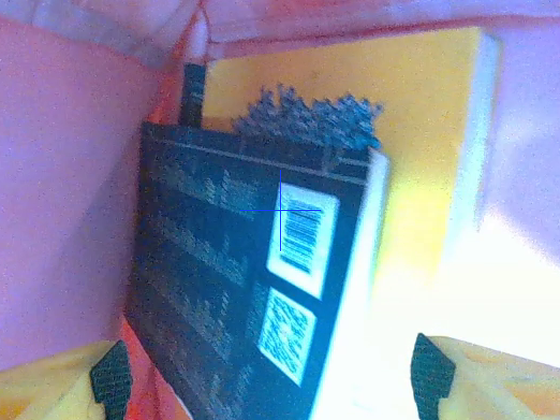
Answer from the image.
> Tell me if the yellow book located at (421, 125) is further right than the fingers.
Yes.
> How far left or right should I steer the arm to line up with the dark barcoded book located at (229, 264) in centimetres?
1.5 cm to the left.
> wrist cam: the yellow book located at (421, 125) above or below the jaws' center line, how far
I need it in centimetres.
4.0 cm up.
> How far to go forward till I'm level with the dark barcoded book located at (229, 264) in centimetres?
7.9 cm.
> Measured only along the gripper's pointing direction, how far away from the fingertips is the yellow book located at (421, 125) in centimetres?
4.6 cm.
